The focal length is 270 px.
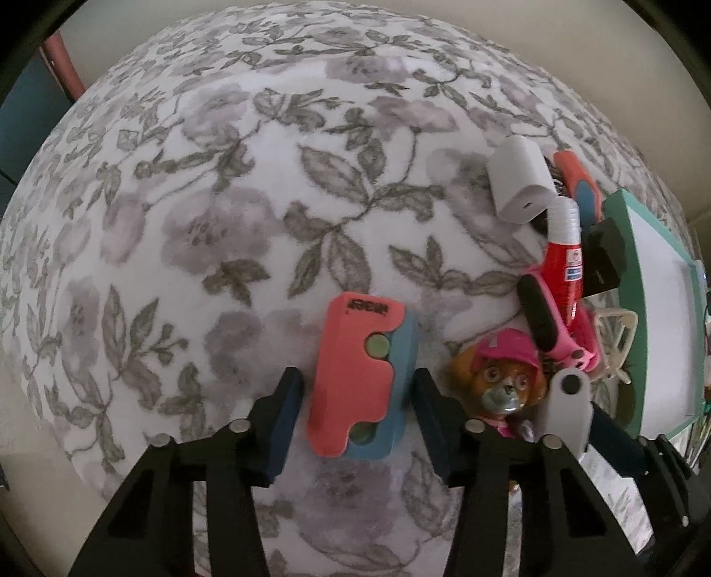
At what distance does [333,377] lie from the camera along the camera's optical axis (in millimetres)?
108

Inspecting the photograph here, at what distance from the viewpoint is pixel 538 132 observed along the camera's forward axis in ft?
0.581

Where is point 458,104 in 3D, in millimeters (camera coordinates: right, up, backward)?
(89, 171, -173)

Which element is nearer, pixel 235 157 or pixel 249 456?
pixel 249 456

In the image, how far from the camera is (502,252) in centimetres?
14.5

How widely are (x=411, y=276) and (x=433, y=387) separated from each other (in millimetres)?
60

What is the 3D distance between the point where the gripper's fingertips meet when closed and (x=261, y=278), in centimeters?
6.7

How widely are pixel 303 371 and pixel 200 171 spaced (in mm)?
144

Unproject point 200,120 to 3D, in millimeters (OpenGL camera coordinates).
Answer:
(-122, 146, -154)

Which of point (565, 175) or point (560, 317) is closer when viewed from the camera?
point (560, 317)

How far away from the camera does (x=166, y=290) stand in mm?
127

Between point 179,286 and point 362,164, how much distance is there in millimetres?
128

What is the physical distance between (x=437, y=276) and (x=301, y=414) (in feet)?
0.318

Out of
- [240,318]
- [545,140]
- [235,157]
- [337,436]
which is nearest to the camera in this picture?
[337,436]

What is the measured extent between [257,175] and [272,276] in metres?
0.068

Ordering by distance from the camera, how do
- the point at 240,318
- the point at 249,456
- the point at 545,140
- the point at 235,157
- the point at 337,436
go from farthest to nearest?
the point at 545,140 → the point at 235,157 → the point at 240,318 → the point at 337,436 → the point at 249,456

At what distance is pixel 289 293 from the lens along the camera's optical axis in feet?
0.430

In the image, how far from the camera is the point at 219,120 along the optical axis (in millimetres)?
154

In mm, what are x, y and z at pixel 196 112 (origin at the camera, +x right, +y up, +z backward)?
(-132, 160, -156)

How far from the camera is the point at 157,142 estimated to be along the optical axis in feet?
0.490

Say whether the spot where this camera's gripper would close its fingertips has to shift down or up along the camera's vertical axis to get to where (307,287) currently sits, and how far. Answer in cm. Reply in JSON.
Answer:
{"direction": "up", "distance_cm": 4.3}

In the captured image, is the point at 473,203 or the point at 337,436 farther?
the point at 473,203

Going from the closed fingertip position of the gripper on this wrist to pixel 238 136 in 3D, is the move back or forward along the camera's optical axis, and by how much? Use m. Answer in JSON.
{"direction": "forward", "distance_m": 0.020}

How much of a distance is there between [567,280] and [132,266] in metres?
0.250

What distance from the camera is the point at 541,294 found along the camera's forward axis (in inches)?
4.57

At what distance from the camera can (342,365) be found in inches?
4.31

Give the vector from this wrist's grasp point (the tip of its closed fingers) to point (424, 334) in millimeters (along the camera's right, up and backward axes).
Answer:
(35, 20, -1)
